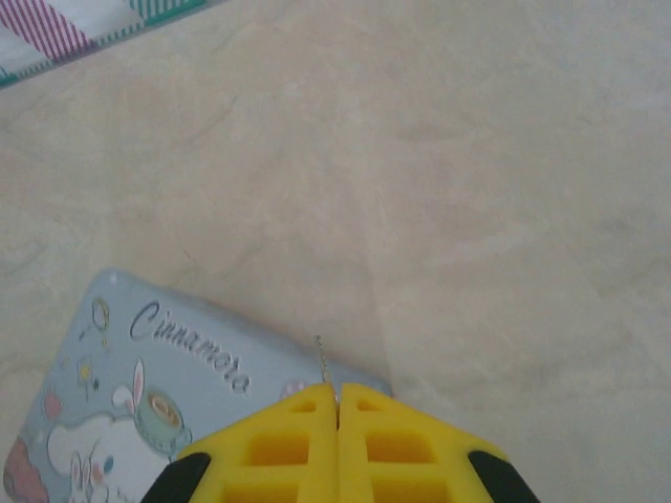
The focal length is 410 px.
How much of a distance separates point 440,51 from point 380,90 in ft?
0.151

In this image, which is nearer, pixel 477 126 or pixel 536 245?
pixel 536 245

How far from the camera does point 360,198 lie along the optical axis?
10.43 inches

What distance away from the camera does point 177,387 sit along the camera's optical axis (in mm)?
188

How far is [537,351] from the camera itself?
0.197 m

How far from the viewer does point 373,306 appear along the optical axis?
9.43 inches

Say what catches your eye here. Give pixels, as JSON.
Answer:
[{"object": "thin metal key", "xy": [323, 362]}]

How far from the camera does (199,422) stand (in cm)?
17.8

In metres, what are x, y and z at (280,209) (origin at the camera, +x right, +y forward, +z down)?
(-0.035, 0.290, -0.031)

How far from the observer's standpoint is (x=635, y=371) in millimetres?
179

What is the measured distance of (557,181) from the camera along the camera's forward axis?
216mm

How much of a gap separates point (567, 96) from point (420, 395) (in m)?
0.182

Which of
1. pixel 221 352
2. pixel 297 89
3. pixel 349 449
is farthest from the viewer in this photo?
pixel 297 89

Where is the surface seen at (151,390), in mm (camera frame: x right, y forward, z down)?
(-85, 195, 66)

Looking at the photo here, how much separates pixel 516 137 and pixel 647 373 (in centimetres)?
13.4

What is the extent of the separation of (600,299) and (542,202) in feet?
0.184

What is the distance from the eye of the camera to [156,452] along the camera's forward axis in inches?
7.24

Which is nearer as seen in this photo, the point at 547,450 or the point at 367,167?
the point at 547,450
